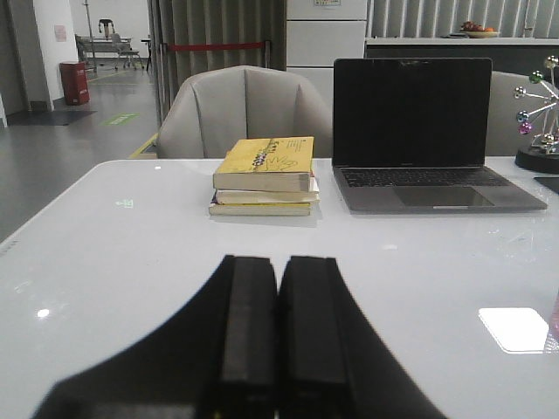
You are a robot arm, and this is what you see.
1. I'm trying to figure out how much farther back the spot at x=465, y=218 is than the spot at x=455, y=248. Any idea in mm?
~84 millimeters
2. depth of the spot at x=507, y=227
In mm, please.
~604 millimeters
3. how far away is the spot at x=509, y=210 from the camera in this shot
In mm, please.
~653 millimeters
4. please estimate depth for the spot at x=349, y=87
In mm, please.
~800 millimeters
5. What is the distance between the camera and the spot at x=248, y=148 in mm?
~755 millimeters
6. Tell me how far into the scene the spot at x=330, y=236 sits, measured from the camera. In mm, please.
~581 millimeters
